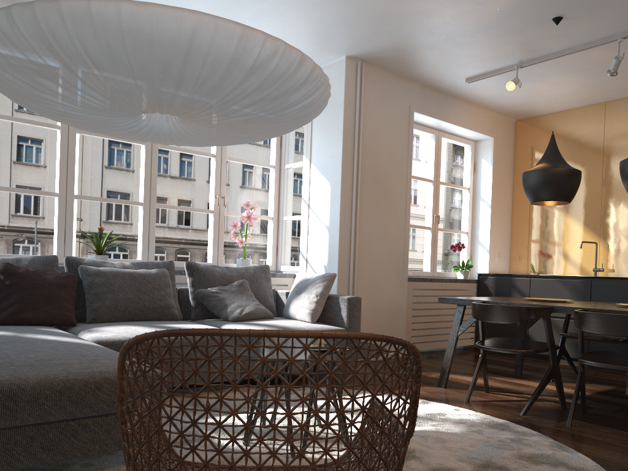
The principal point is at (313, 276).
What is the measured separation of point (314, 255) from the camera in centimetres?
517

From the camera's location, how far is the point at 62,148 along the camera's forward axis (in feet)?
14.1

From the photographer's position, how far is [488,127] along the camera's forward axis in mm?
6332

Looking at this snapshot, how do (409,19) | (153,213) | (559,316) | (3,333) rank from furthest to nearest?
(559,316)
(153,213)
(409,19)
(3,333)

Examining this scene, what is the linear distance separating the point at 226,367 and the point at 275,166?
469 cm

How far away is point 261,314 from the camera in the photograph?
4.26 metres

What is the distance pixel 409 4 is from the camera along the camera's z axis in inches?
154

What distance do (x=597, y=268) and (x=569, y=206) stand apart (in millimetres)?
818

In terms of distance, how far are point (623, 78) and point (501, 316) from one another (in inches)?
130

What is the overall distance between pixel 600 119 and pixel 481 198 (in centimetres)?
148

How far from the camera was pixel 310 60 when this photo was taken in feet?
6.65

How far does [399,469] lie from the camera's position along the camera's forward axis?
1.26 metres

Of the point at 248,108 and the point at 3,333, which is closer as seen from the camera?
the point at 248,108

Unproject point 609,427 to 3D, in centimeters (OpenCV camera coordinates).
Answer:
(171, 87, 313)

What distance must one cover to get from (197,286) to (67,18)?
9.25 ft

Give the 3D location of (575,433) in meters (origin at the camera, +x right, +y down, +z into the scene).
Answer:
(1.43, 0.86, 2.97)

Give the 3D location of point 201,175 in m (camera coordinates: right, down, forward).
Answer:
(-11.05, -9.88, 53.26)

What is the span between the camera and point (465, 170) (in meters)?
27.9

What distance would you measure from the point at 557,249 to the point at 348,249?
2.79m

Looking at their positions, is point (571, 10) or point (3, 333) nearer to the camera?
point (3, 333)

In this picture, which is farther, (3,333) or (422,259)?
(422,259)

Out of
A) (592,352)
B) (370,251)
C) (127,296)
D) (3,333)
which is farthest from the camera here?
(370,251)

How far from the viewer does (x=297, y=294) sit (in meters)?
4.44
